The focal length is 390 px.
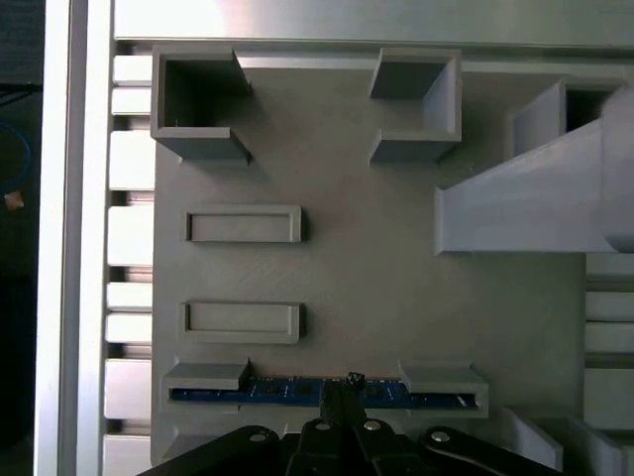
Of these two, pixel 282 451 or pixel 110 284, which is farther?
pixel 110 284

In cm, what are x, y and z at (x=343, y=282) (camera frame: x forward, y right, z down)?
(19.5, 1.4, 1.9)

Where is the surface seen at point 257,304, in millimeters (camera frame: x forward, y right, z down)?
(187, -28, 29)

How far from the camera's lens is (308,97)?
0.642 ft

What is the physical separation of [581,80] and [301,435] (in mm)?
171

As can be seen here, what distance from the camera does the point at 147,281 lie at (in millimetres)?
204

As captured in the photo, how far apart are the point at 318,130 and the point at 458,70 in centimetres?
6.9

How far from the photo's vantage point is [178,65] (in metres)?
0.17

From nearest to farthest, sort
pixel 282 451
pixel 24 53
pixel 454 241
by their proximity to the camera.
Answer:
pixel 282 451 < pixel 454 241 < pixel 24 53

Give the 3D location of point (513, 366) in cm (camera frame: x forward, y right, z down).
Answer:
(19.5, 9.9, 6.2)

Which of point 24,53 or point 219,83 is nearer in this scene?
point 219,83

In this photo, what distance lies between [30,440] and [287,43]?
124.9 cm

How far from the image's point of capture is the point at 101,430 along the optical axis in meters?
0.20

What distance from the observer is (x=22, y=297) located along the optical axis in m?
1.02

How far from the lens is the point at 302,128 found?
0.642ft

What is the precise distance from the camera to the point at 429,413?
0.17m

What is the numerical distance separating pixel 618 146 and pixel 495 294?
0.14 metres

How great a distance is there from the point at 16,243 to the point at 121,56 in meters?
1.08

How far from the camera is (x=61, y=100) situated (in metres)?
0.20

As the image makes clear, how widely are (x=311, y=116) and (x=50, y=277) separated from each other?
158 millimetres

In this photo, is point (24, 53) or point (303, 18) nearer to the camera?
point (303, 18)

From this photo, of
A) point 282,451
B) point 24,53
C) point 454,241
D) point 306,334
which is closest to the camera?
point 282,451

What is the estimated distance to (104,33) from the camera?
0.670 ft
